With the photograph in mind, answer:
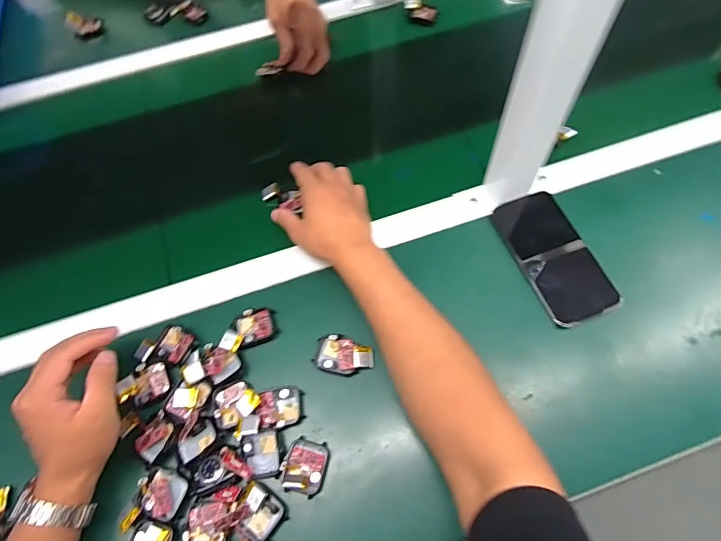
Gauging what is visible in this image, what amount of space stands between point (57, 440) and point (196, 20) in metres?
0.657

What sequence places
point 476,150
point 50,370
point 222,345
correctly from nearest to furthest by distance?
point 50,370 < point 222,345 < point 476,150

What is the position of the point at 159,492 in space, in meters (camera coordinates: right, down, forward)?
(-0.182, 0.201, 0.377)

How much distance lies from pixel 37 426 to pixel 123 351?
0.347 ft

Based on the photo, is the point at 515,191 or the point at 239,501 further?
the point at 515,191

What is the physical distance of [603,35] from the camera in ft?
1.066

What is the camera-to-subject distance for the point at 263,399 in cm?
40.6

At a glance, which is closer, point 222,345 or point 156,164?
point 222,345

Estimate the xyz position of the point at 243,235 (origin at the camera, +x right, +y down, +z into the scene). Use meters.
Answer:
(-0.138, -0.041, 0.504)

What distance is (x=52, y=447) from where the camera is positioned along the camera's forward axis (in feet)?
1.117

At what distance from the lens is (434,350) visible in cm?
36.0

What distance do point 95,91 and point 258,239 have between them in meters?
0.418

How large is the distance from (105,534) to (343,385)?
0.802ft

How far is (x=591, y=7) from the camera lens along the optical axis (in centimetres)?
29.7

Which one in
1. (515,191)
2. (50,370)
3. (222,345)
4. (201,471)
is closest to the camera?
(50,370)

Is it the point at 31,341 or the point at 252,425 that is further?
the point at 31,341

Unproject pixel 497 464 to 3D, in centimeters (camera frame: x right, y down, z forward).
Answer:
(10.1, 14.2, 30.1)

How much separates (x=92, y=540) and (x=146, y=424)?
0.100 meters

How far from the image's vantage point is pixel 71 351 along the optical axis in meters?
0.359

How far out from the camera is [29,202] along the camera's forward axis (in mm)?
708

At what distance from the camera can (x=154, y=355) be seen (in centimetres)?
43.5

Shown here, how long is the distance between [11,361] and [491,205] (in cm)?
56.0

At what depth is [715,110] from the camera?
1.833 feet
